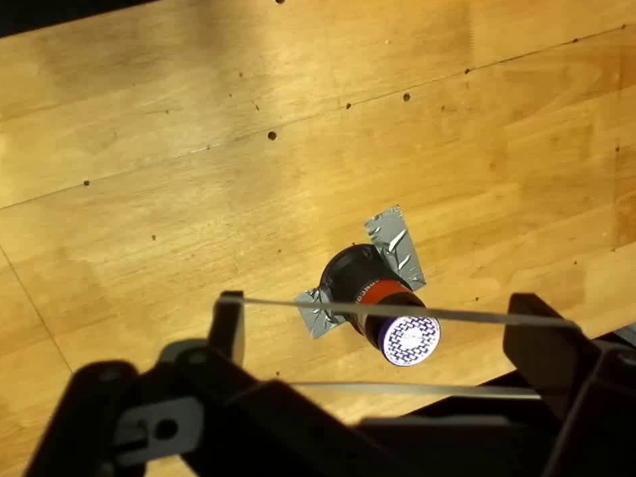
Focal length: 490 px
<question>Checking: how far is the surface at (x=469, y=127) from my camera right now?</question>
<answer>about 23.5 in</answer>
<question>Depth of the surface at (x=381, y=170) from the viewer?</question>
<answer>about 22.8 in</answer>
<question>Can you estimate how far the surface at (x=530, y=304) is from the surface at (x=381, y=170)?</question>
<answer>about 17.3 in</answer>
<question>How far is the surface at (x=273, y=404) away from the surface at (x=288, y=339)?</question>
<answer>about 21.3 in</answer>
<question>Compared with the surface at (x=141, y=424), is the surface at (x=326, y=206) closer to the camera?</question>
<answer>no</answer>
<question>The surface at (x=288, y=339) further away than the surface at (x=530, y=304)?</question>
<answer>yes</answer>
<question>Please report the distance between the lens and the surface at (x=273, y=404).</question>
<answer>about 3.6 in</answer>
